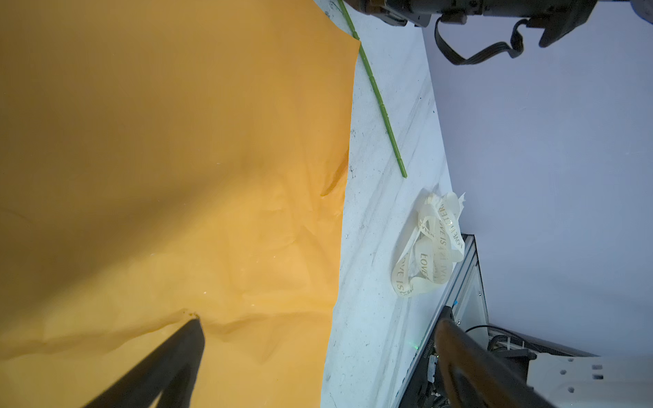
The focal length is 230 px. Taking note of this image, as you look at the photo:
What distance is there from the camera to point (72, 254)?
110mm

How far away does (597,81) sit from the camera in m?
0.35

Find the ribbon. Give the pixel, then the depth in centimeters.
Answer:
(430,244), 35.3 centimeters

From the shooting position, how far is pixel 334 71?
0.795 ft

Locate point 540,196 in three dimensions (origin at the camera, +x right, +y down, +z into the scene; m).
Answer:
(0.415, -0.015, 0.458)

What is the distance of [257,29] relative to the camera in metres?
0.18

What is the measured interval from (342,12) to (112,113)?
0.806 feet

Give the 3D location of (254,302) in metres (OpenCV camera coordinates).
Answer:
(-0.054, 0.069, 0.174)

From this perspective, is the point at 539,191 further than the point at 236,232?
Yes

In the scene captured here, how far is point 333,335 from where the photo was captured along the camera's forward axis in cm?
23.5

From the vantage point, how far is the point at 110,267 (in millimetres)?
119

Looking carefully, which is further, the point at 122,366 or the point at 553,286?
the point at 553,286

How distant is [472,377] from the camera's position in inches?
2.92

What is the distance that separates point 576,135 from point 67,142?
2.020ft

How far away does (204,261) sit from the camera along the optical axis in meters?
0.15

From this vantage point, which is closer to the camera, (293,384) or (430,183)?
(293,384)

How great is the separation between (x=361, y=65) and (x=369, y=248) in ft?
0.68

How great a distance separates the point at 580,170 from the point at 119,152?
2.032 ft
